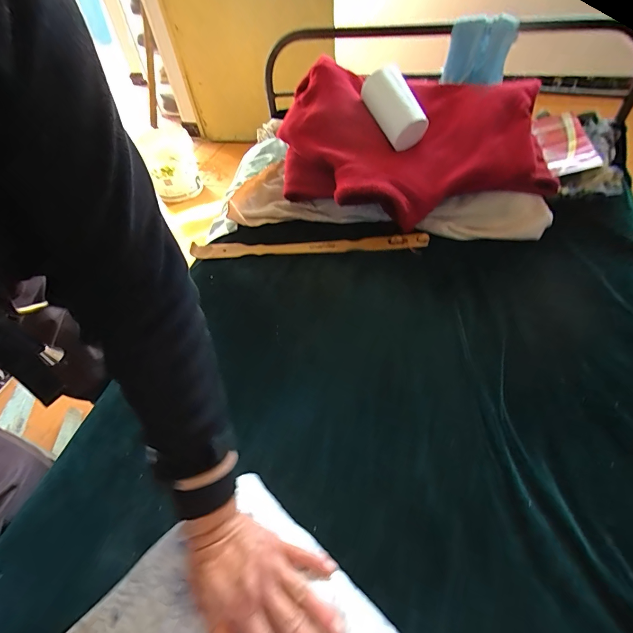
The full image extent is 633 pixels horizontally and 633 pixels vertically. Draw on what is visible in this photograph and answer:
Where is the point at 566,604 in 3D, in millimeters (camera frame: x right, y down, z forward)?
(246, 284, 344)

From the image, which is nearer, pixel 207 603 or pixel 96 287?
pixel 96 287

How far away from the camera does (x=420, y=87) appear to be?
787 mm

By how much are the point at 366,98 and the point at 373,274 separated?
0.422m

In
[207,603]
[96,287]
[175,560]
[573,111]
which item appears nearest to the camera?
[96,287]

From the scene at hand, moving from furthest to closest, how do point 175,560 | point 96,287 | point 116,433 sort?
point 116,433 > point 175,560 > point 96,287

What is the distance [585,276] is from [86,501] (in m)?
0.811

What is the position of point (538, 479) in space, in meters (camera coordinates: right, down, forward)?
(0.269, 0.197, 0.423)

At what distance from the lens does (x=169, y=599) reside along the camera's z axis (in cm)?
32.6

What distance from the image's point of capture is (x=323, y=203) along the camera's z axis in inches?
29.63

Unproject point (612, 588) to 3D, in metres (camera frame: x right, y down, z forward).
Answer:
(0.299, 0.274, 0.352)

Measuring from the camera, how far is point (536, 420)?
1.530 ft

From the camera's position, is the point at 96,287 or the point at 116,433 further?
the point at 116,433

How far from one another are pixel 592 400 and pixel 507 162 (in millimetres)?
437

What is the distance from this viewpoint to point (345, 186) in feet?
2.263

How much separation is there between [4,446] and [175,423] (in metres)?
0.344

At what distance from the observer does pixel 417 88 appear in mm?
776

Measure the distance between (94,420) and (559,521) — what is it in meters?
0.612

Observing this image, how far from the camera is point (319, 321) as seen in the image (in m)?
0.612

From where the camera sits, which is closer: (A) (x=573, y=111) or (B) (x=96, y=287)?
(B) (x=96, y=287)

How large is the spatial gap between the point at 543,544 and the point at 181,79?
246.7cm

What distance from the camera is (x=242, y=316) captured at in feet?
2.018

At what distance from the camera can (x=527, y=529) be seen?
0.392 m
